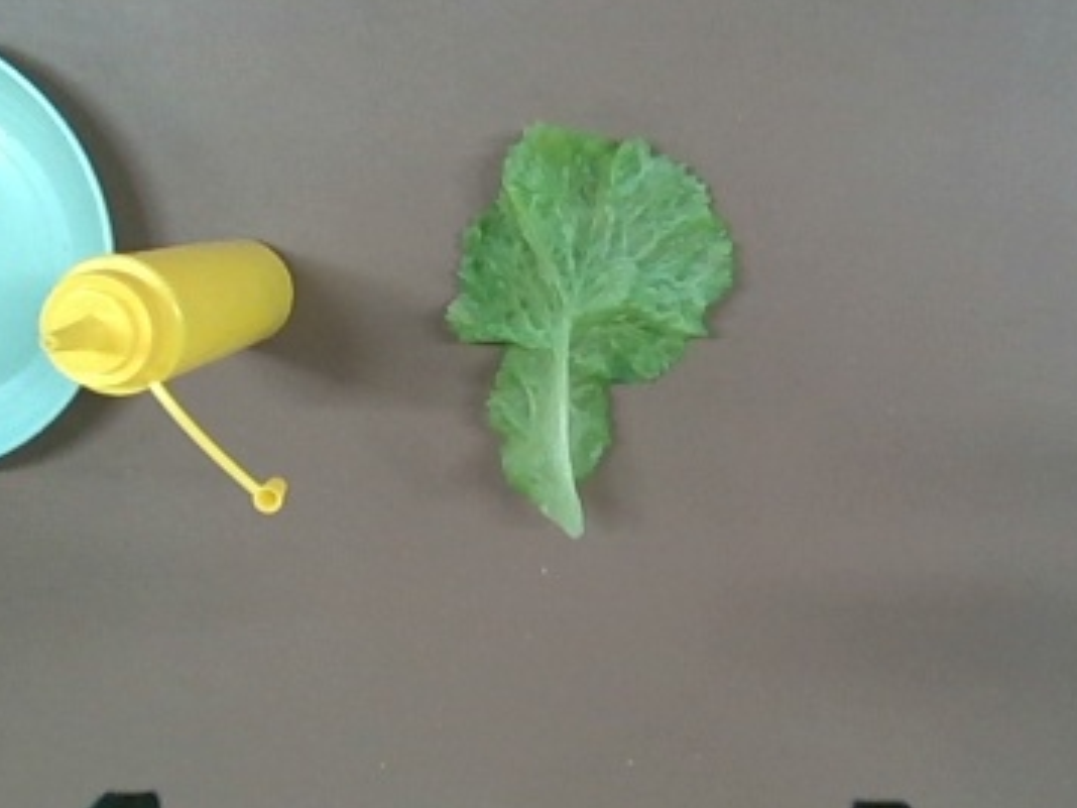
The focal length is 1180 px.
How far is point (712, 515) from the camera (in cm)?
54.3
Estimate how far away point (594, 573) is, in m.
0.55
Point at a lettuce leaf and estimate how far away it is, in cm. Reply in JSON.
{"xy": [591, 289], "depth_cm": 50.1}
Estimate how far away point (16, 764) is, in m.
0.58
